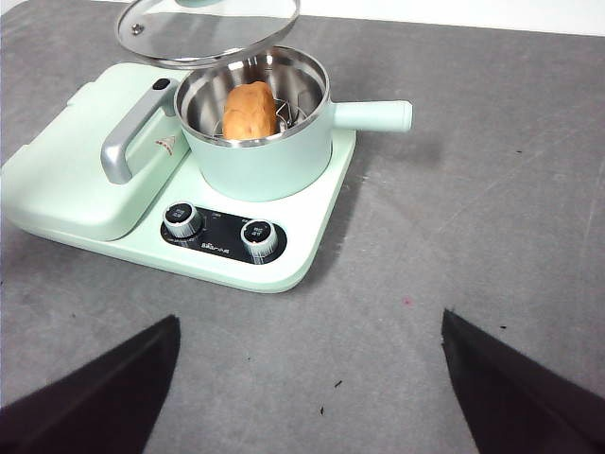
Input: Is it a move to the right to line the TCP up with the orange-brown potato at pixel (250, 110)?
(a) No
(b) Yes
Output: a
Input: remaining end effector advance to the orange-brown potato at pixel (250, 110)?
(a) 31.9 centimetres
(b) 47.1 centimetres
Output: a
